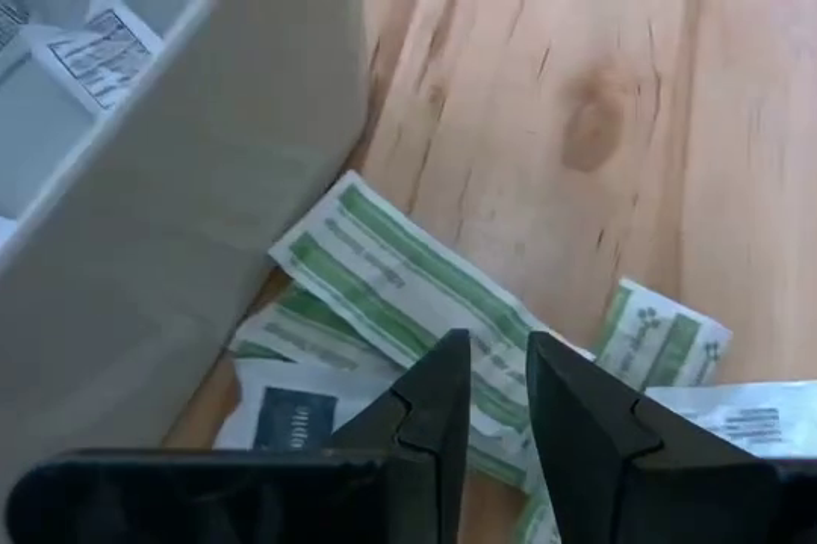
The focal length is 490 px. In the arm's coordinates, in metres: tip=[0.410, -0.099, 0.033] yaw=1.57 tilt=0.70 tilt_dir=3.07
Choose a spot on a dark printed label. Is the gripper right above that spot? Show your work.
Dark printed label: pixel (295, 417)
Spot straight below the gripper: (489, 376)
Offset right in the image ≈ -0.050 m
Offset up in the image ≈ -0.011 m
Image right, in the arm's axes = (cos(yaw), sin(yaw)) = (cos(1.57), sin(1.57)) = (0.001, 1.000)
Image up, in the arm's axes = (-sin(yaw), cos(yaw)) = (-1.000, 0.001)
Move = offset right * image right + offset up * image up = -0.050 * (0.001, 1.000) + (-0.011) * (-1.000, 0.001) = (0.011, -0.050) m
Target = tip + move = (0.410, -0.099) + (0.011, -0.050) = (0.421, -0.149) m
Distance to move = sqrt(0.011^2 + (-0.050)^2) = 0.051 m
Lined up (within 0.02 m)? 0.051 >= 0.02, so no
